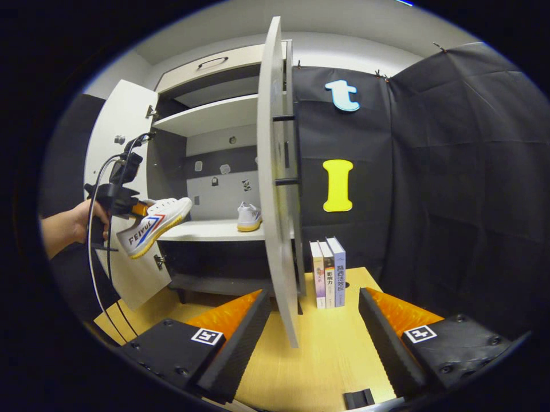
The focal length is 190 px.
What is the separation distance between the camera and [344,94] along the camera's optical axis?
32.47 inches

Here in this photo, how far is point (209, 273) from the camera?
0.638 metres

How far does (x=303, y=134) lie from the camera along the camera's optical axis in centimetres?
87.5

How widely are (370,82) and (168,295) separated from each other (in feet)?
5.761

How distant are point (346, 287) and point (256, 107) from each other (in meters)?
0.847

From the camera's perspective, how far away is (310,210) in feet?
3.046

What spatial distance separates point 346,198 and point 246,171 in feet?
1.795

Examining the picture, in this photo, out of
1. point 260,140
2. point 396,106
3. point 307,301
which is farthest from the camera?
point 396,106

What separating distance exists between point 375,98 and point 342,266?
3.670 ft

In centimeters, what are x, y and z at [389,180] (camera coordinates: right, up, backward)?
(65.8, 17.7, -90.9)

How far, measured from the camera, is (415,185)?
2.446 ft

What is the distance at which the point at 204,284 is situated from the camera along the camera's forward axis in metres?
0.552

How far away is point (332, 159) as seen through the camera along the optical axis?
897 millimetres

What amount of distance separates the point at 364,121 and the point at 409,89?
1.290 feet

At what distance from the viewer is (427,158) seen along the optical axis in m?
0.635

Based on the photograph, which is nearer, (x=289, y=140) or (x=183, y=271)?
(x=289, y=140)

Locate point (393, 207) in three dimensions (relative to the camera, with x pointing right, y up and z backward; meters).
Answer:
(0.695, -0.006, -0.916)

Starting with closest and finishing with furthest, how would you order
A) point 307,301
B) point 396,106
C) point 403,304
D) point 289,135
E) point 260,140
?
point 403,304 → point 260,140 → point 289,135 → point 307,301 → point 396,106

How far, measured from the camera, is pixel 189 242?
0.778 metres

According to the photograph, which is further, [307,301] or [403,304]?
[307,301]

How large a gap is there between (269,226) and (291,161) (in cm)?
28.6

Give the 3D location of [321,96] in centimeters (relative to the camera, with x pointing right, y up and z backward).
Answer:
(22.4, 71.3, -84.4)

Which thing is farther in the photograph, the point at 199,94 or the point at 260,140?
the point at 199,94
